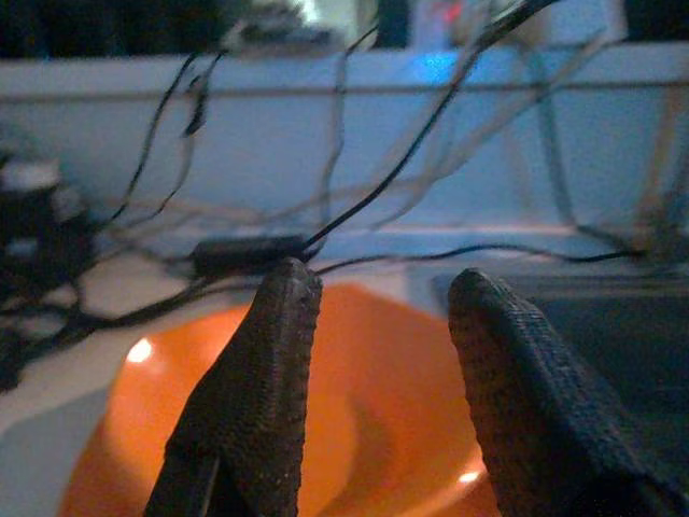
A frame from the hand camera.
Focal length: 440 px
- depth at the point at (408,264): 51.8 centimeters.
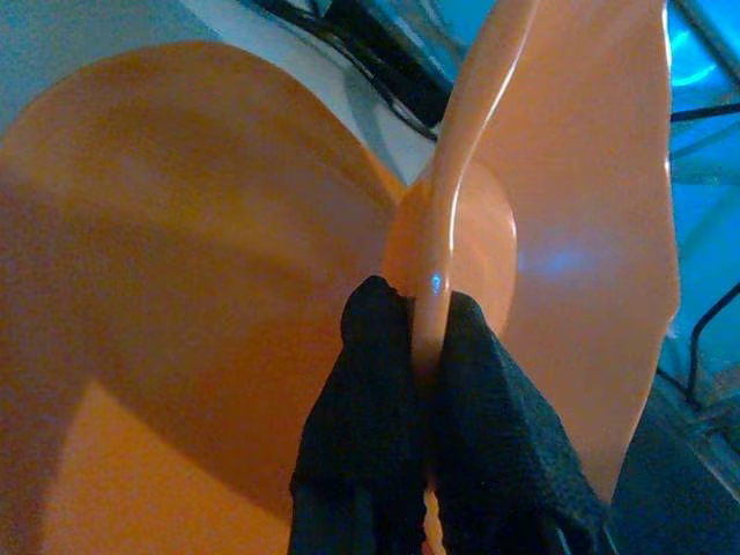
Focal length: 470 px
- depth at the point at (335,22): 37.2 centimeters.
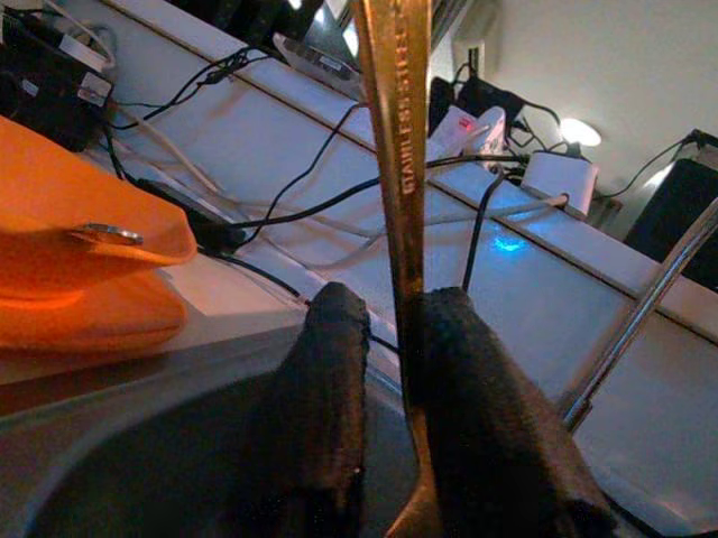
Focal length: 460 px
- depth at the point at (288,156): 55.6 centimeters.
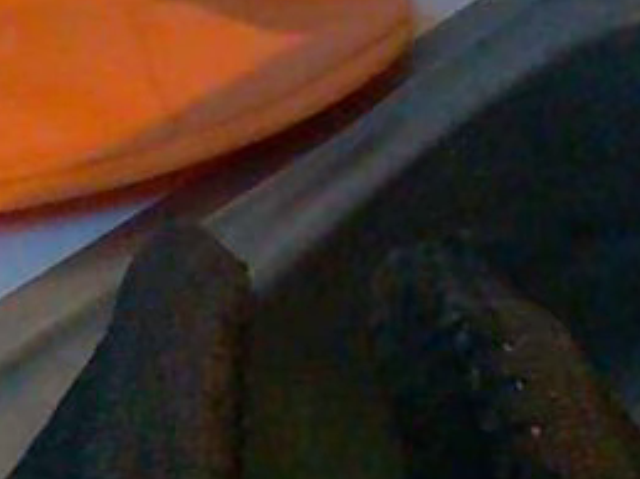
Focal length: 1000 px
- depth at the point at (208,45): 30.2 centimeters.
